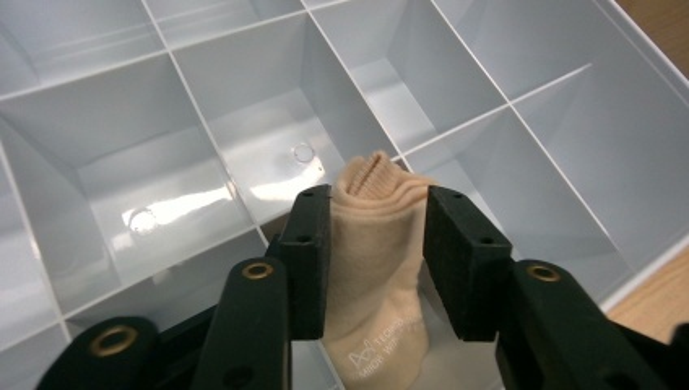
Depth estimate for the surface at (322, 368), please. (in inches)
6.2 inches.
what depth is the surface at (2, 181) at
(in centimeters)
15.4 centimeters.
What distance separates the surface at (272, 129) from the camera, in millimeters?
194 millimeters.
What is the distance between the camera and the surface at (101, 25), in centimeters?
18.9 centimeters.
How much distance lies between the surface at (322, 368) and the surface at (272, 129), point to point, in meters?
0.123 meters.
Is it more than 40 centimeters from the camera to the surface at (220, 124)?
No.
